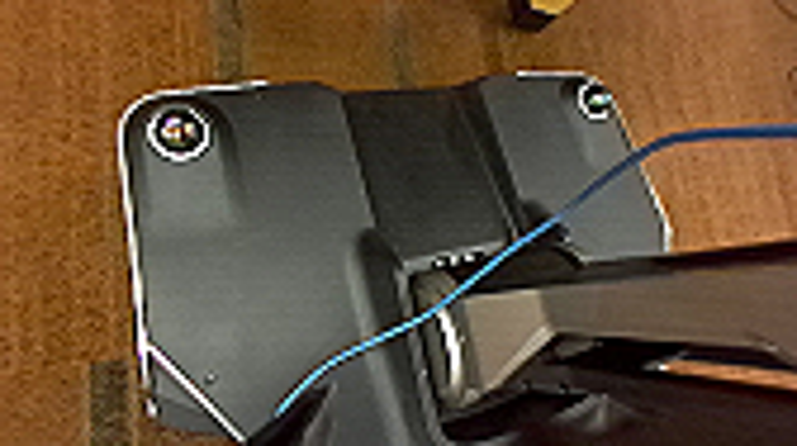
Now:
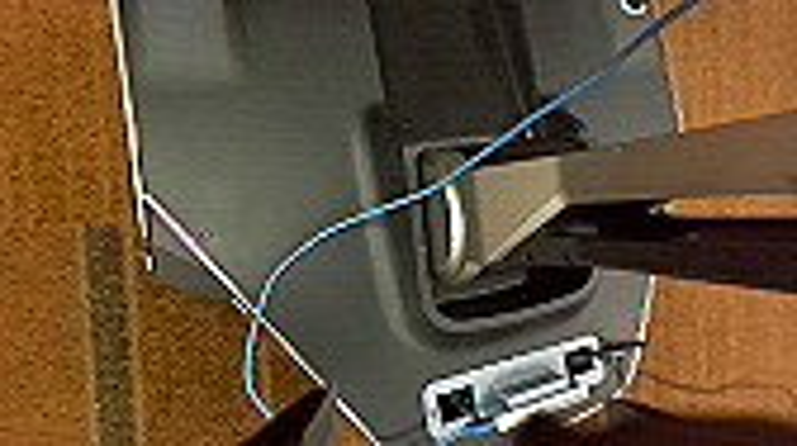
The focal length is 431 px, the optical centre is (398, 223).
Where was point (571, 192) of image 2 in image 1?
[557, 323]
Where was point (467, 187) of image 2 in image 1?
[459, 314]
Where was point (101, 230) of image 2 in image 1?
[106, 366]
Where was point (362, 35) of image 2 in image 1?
[350, 170]
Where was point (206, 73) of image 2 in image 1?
[207, 222]
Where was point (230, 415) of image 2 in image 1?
out of view
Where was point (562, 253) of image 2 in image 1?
[558, 382]
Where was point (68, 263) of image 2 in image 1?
[72, 404]
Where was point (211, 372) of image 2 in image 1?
out of view
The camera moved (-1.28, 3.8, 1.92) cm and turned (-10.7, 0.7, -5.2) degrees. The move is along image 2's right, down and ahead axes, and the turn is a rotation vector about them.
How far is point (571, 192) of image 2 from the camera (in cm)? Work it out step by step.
In image 1: (557, 323)
Lens distortion: small
Corrected for the turn = (557, 323) rotated by (10.7, -0.7, 5.2) degrees = (541, 254)
Shift in y = 254 - 192 = 62 px
Pixels from centre = 254 - 223 = 31 px
Depth = (focal length * move down - pixels from centre * move ahead) / shift = (431 * 3.8 - 31 * 1.92) / 62 = (1637.8 - 59.52) / 62 = 1578.28 / 62 = 25.5 cm
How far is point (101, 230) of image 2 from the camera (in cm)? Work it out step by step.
In image 1: (106, 366)
Lens distortion: small
Corrected for the turn = (106, 366) rotated by (10.7, -0.7, 5.2) degrees = (101, 256)
Shift in y = 256 - 230 = 26 px
Pixels from centre = 256 - 223 = 33 px
Depth = (focal length * move down - pixels from centre * move ahead) / shift = (431 * 3.8 - 33 * 1.92) / 26 = (1637.8 - 63.36) / 26 = 1574.44 / 26 = 60.6 cm
